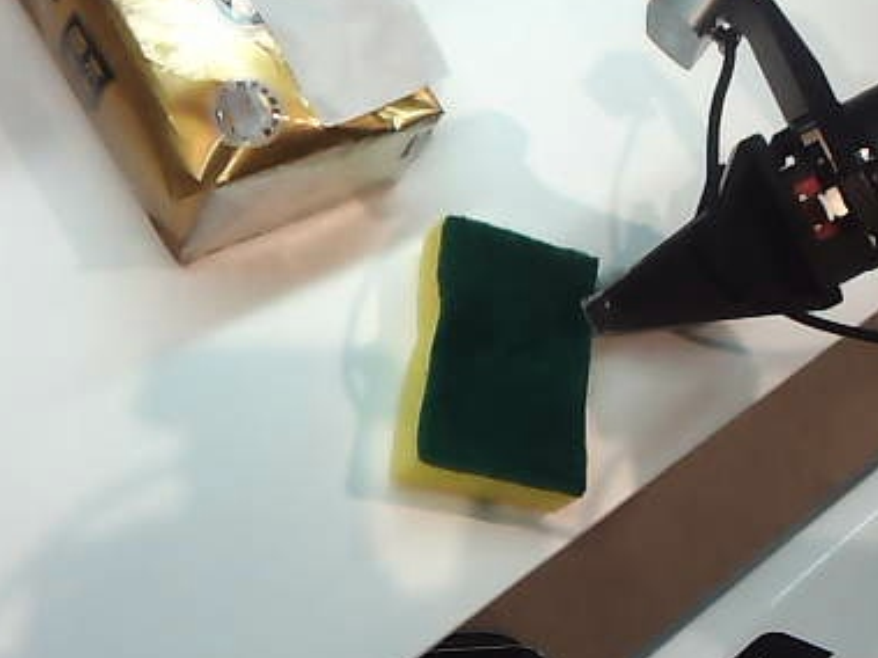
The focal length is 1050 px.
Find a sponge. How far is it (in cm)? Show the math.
Pixel: (503, 362)
Edge pixels: (484, 499), (523, 236)
Span in the image = sqrt((523 - 484)^2 + (499 - 236)^2) = 266 px
Actual span: about 10.6 cm
Distance = focal length * actual span / span in the image = 1050 * 10.6 / 266 = 41.8 cm
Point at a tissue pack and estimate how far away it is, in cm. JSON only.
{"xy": [209, 63], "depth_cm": 34.9}
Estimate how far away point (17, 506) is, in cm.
33.6
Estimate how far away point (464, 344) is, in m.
0.398
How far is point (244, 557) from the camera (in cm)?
36.2
